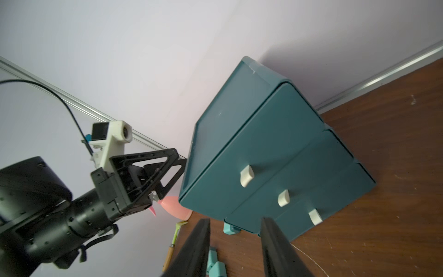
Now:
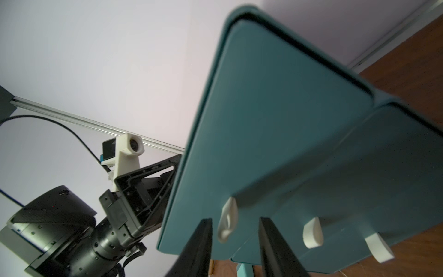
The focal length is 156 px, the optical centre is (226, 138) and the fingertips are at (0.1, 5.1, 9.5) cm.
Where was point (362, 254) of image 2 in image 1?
[308, 224]
